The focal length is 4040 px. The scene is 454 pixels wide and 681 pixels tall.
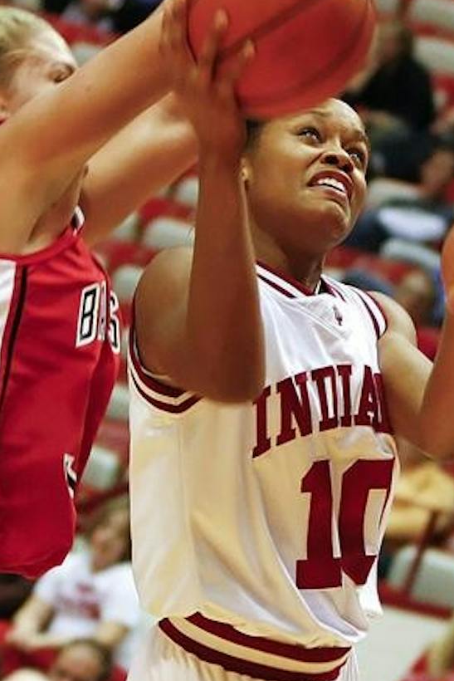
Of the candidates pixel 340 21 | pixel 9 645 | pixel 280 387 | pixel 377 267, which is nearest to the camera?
pixel 340 21

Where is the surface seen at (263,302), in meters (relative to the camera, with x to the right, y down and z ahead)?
(0.06, -0.06, 6.66)

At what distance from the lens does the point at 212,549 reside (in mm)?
6779

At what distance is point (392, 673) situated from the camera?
544 inches

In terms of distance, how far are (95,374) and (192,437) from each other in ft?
0.64

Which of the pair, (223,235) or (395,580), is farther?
(395,580)

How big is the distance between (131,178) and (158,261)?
2.95 feet

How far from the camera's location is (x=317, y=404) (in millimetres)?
6717

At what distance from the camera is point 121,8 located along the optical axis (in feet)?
79.6

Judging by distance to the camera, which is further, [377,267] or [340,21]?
[377,267]

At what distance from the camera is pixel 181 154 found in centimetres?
739

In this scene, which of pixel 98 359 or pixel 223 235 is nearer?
pixel 223 235

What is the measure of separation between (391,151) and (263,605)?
570 inches

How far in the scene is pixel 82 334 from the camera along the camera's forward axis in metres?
6.60

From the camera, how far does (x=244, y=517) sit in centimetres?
673

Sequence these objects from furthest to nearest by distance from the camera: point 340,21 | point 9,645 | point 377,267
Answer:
point 377,267, point 9,645, point 340,21

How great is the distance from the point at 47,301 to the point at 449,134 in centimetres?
1506

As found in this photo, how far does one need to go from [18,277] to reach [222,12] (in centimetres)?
129

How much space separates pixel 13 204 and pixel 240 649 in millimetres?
897

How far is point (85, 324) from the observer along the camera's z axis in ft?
21.7

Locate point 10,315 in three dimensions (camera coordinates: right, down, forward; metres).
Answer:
(-0.35, -0.04, 6.45)

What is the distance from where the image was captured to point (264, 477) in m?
6.72

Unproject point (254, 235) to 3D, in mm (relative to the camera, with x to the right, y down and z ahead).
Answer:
(47, -179, 6882)
